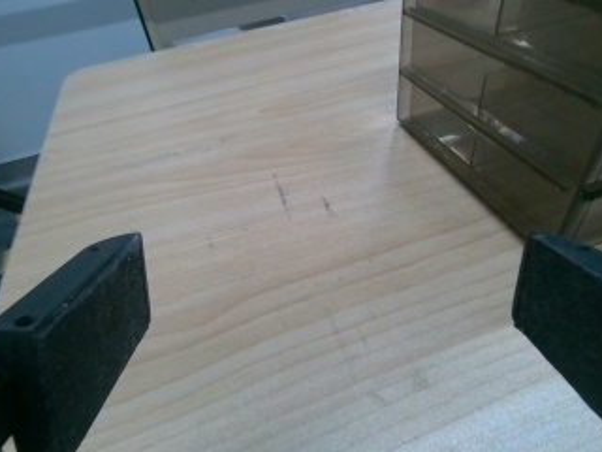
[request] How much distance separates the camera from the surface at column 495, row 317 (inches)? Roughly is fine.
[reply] Measured from the camera, the surface at column 495, row 317 is 6 inches away.
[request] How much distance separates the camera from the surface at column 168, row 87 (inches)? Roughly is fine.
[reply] Measured from the camera, the surface at column 168, row 87 is 14 inches away.
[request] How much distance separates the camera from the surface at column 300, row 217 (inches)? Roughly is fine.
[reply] Measured from the camera, the surface at column 300, row 217 is 8 inches away.
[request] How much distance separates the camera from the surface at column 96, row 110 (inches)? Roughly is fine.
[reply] Measured from the camera, the surface at column 96, row 110 is 13 inches away.
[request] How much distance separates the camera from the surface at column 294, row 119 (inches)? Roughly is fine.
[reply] Measured from the camera, the surface at column 294, row 119 is 11 inches away.
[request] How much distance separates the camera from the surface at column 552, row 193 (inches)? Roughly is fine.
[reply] Measured from the camera, the surface at column 552, row 193 is 6 inches away.
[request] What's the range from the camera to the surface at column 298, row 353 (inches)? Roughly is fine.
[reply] The camera's distance to the surface at column 298, row 353 comes out to 6 inches.
